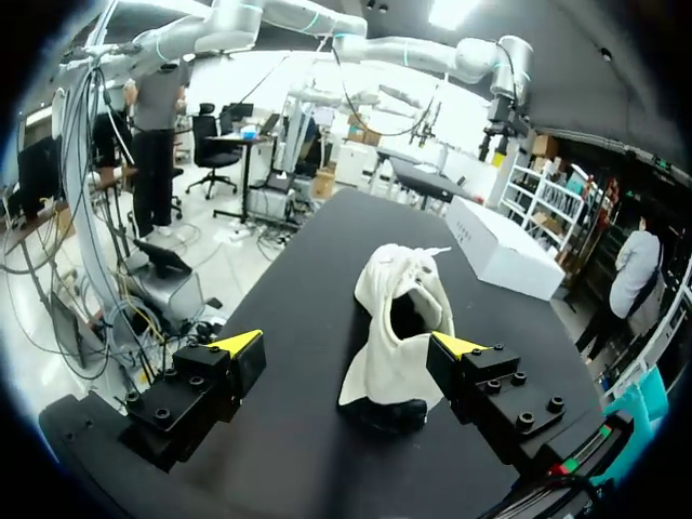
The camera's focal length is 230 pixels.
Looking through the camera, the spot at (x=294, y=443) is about 14.4 centimeters away.
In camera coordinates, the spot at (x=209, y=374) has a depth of 6.3 centimeters.
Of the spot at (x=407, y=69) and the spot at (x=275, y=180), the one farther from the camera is the spot at (x=407, y=69).
